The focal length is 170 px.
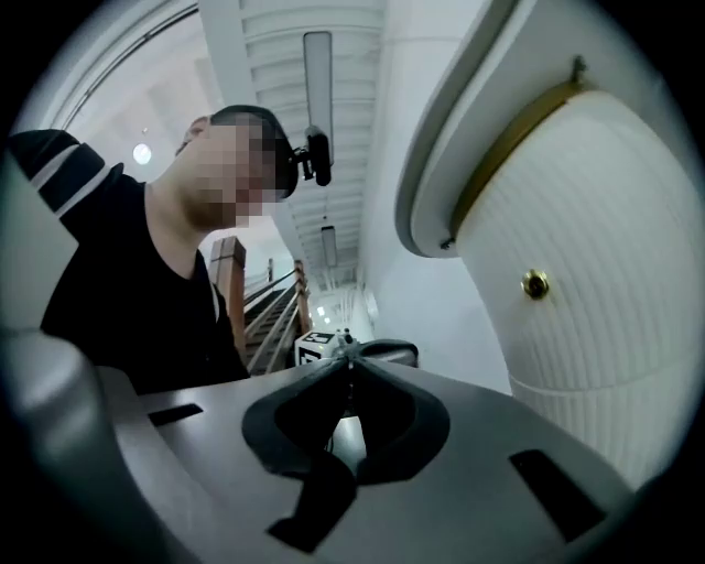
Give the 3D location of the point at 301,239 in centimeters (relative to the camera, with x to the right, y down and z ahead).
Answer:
(-95.5, -75.0, 295.1)

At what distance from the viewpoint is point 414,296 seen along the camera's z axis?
1468 mm

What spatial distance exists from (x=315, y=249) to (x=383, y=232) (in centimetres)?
185.0

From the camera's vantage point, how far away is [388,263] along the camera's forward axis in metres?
1.970

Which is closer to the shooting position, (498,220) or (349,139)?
(498,220)

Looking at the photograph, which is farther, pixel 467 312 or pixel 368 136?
pixel 368 136

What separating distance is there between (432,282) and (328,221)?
212.5 centimetres

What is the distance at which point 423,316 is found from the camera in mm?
1366

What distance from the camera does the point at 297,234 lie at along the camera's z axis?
2.698 meters

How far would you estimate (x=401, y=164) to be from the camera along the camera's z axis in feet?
3.714

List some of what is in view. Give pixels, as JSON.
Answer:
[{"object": "knob", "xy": [537, 285]}, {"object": "person", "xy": [120, 275]}]

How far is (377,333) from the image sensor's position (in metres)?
3.372

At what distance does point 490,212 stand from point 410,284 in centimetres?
143.5

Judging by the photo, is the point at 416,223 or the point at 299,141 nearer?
the point at 416,223

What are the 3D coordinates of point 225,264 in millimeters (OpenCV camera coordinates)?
(-673, -79, 747)

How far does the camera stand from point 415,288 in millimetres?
1411

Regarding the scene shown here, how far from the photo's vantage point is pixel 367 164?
185.3 cm

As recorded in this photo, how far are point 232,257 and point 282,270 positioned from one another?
503.6 centimetres
